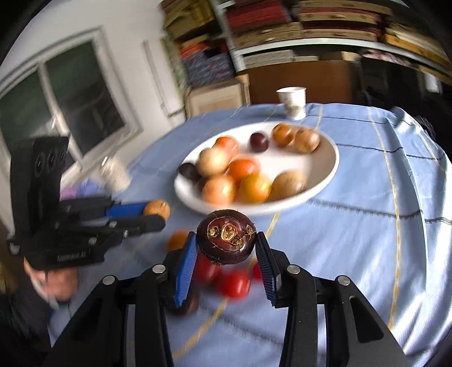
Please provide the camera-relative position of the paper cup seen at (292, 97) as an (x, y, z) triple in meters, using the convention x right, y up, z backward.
(0.167, 0.242, -0.374)
